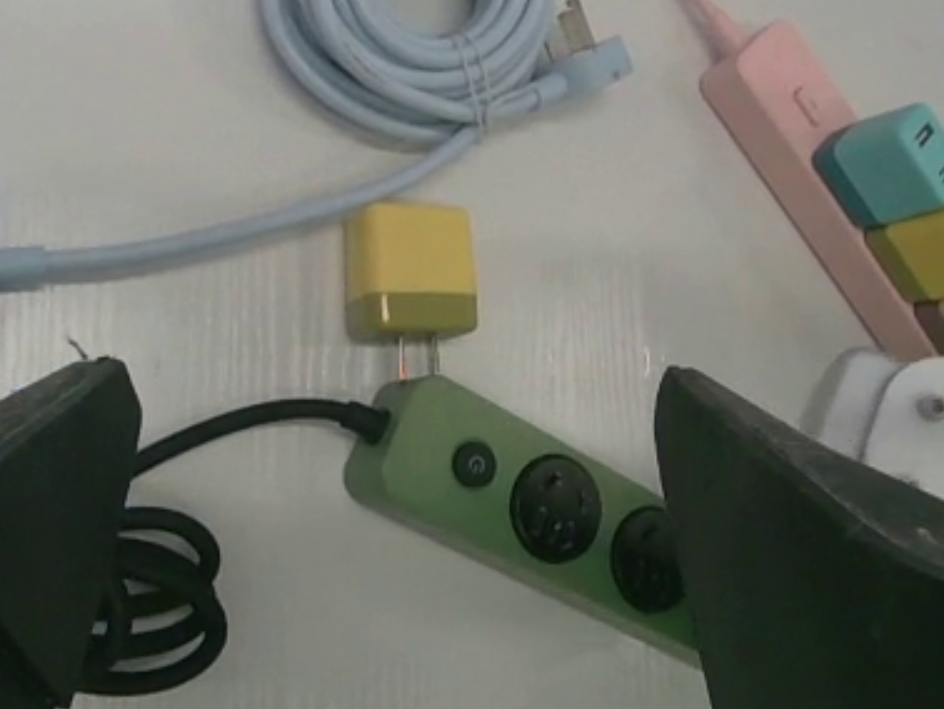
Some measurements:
If you pan a magnifier downward starting at the photo's top edge, which of the green power strip or the teal plug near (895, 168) does it pass over first?
A: the teal plug B: the green power strip
-> A
In photo terms, if a rope tied to the teal plug is pulled rightwards, does the teal plug move away from the centre or toward the centre?
A: toward the centre B: away from the centre
-> B
Would a small leftward step of the gripper, as seen by the wrist camera, shrink its side-to-side gap to the teal plug?
A: no B: yes
-> A
Suppose the image is rotated 180 degrees. Which of the teal plug or the green power strip would end up nearer the bottom edge?
A: the teal plug B: the green power strip
-> A
